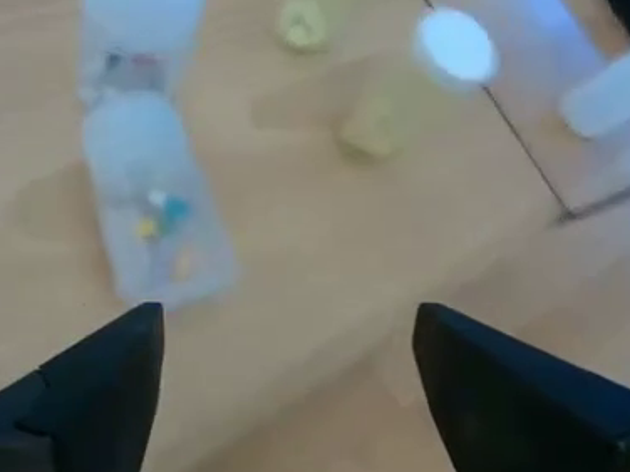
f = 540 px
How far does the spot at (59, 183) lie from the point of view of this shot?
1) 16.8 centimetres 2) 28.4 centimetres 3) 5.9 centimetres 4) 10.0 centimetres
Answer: 1)
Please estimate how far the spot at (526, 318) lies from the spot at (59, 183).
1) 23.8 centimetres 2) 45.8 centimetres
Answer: 1)
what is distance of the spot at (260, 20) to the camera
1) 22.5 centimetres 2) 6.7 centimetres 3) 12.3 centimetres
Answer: 1)
